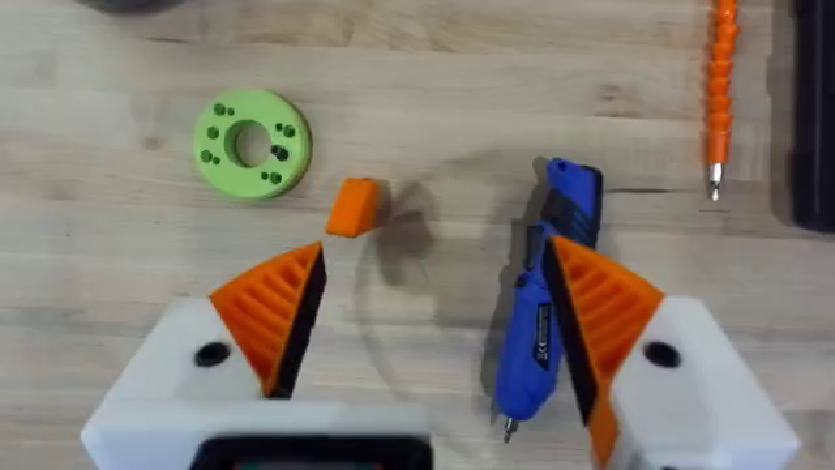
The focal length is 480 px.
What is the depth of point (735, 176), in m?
0.388
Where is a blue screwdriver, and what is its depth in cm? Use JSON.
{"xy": [569, 216], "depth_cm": 35.7}
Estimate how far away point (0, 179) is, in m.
0.402
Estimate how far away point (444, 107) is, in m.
0.391
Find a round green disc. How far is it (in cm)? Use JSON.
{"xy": [242, 109], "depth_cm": 37.4}
